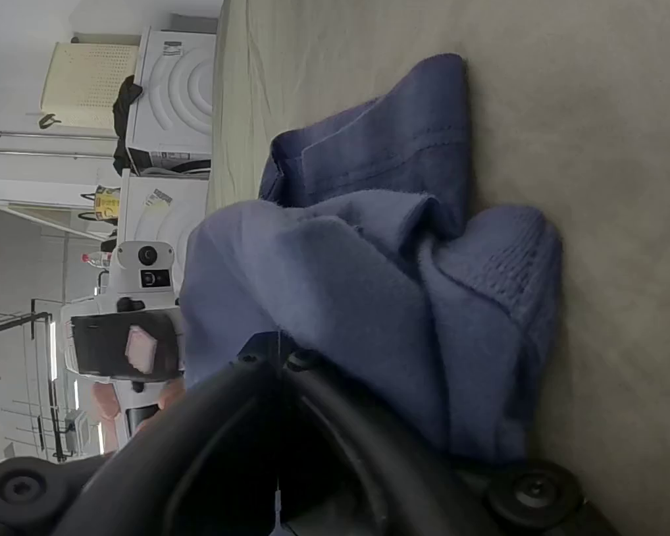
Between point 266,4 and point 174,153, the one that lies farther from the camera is point 174,153.
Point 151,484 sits 2.1 inches from the camera.
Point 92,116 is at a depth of 54.2 inches.
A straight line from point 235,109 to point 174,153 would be 34.8 inches long.
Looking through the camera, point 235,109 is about 19.7 inches away.
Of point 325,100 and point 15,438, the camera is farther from point 15,438.
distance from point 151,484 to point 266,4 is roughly 13.5 inches
